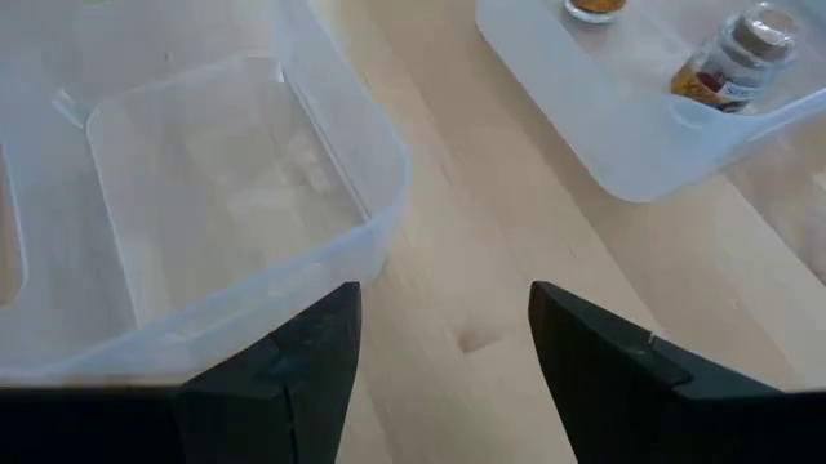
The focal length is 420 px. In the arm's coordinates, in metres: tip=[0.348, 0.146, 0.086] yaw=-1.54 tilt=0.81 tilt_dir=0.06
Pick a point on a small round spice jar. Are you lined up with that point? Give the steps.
Small round spice jar: at (738, 58)
Where the gripper would land if lowered vertically: (440, 362)
Gap right in the image ≈ 0.158 m
Gap up in the image ≈ 0.145 m
Image right, in the arm's axes = (cos(yaw), sin(yaw)) = (cos(-1.54), sin(-1.54)) = (0.031, -1.000)
Image up, in the arm's axes = (-sin(yaw), cos(yaw)) = (1.000, 0.031)
Move = gap right × image right + gap up × image up = 0.158 × (0.031, -1.000) + 0.145 × (1.000, 0.031) = (0.150, -0.154) m
New position = tip + move = (0.348, 0.146) + (0.150, -0.154) = (0.498, -0.008) m
Length of the move = √(0.150² + (-0.154)²) = 0.215 m
Lined up (within 0.02 m)? 0.215 ≥ 0.02, so no
